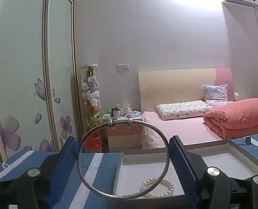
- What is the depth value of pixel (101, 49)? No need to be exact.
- About 89 in
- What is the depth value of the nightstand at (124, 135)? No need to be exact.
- About 81 in
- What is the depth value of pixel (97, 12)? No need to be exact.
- About 86 in
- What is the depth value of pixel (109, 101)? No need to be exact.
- About 93 in
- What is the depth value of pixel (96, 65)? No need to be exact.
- About 85 in
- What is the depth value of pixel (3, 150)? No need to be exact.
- About 29 in
